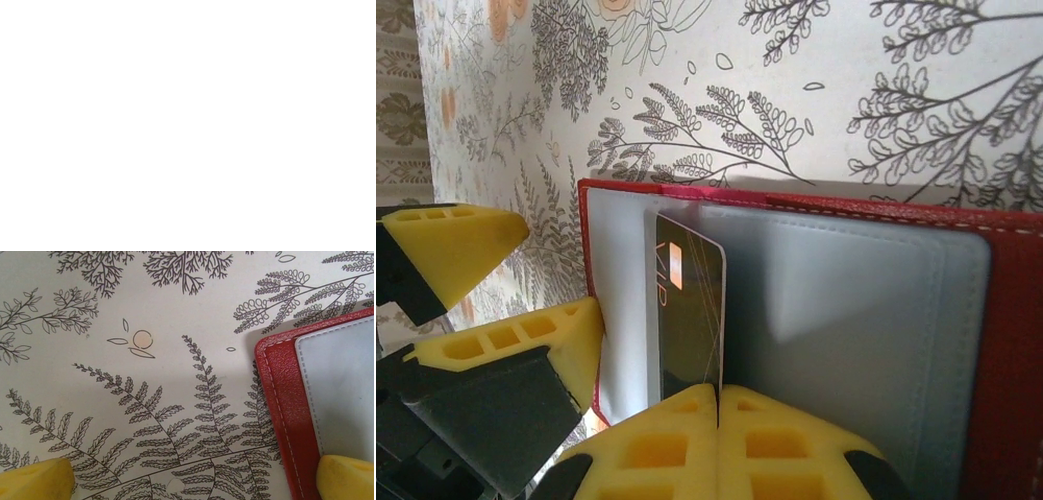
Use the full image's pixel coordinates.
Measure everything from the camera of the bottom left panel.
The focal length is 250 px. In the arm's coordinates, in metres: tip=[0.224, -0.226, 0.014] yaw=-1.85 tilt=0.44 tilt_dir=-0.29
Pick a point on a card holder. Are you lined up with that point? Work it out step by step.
Card holder: at (281, 415)
Going straight down, the gripper lands at: (196, 464)
Error right in the picture ≈ 0.033 m
Error up in the picture ≈ 0.020 m
Picture right, in the arm's axes = (cos(yaw), sin(yaw)) = (cos(-1.85), sin(-1.85)) = (-0.276, -0.961)
Picture up, in the arm's axes = (-sin(yaw), cos(yaw)) = (0.961, -0.276)
Move = error right × picture right + error up × picture up = 0.033 × (-0.276, -0.961) + 0.020 × (0.961, -0.276) = (0.010, -0.037) m
Target = tip + move = (0.224, -0.226) + (0.010, -0.037) = (0.234, -0.263) m
Length of the move = √(0.010² + (-0.037)²) = 0.038 m
Lined up (within 0.02 m)? 0.038 ≥ 0.02, so no
